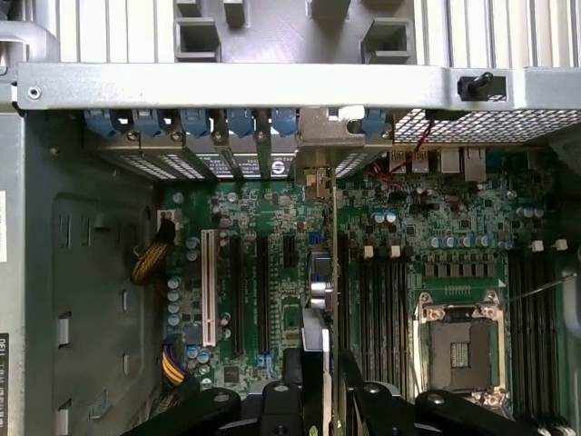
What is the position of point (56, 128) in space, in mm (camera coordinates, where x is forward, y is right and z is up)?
(148, -98, 39)

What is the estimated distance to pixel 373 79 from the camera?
0.133m

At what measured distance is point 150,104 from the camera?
0.422 ft

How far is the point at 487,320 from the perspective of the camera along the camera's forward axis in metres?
0.286

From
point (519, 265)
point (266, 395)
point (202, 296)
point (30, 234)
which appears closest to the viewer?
point (266, 395)

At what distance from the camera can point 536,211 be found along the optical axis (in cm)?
28.7

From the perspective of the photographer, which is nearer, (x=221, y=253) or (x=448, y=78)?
(x=448, y=78)

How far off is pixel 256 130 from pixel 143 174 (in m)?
0.105

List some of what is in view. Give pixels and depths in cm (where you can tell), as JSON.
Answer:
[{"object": "gpu", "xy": [320, 304]}, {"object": "empty processor socket", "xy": [459, 341], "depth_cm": 28.5}]

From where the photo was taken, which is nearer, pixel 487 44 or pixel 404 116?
pixel 404 116

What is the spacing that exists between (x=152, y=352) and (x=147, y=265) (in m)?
0.089

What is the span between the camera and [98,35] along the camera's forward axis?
11.89 inches

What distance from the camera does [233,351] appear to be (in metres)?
0.276

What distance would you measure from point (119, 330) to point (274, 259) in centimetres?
11.9

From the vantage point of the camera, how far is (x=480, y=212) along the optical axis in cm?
29.2

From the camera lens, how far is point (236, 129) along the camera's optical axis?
0.163 m

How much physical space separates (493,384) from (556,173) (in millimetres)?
182

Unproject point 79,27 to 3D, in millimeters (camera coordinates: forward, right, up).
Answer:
(301, -180, 166)
